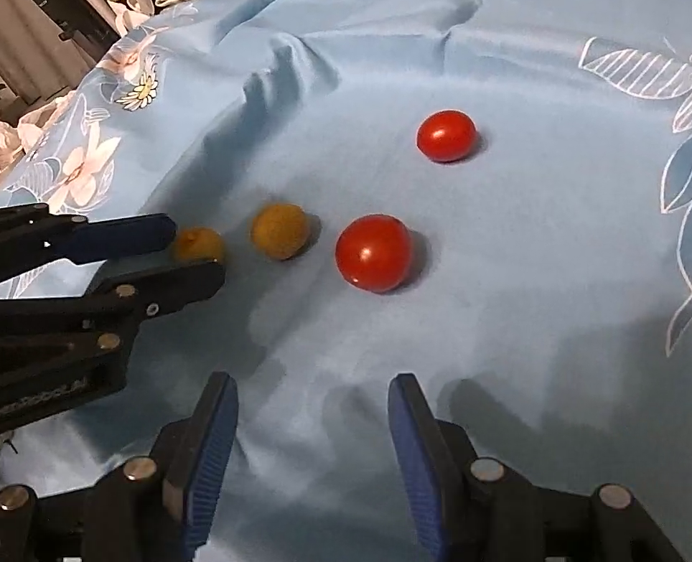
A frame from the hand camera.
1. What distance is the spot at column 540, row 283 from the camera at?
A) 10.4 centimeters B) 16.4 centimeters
B)
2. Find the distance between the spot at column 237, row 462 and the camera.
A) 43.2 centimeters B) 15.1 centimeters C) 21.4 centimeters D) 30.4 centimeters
B)
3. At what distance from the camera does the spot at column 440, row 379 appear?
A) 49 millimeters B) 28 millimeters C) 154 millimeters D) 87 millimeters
C)
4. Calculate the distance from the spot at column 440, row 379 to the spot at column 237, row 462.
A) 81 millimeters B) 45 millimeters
A)
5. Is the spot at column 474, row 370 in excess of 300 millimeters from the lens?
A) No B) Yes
A)
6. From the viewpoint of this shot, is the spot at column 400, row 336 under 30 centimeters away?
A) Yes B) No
A)
